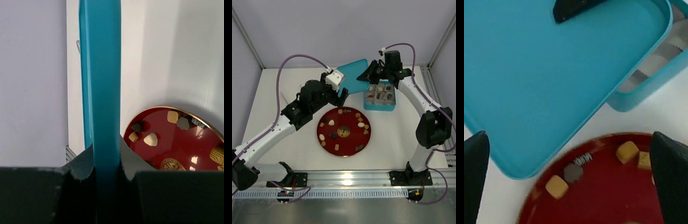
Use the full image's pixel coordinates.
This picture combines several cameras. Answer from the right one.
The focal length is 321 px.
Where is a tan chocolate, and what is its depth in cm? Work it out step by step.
Pixel: (556, 186)
Edge pixels: (549, 180), (564, 194)
Apparent size = √((564 - 549)² + (194 - 180)²) = 21 px
True size ≈ 2.7 cm
Distance from the camera = focal length × true size / apparent size = 321 × 2.7 / 21 = 41.3 cm
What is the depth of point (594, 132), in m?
0.472
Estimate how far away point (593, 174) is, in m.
0.441
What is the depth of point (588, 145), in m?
0.444
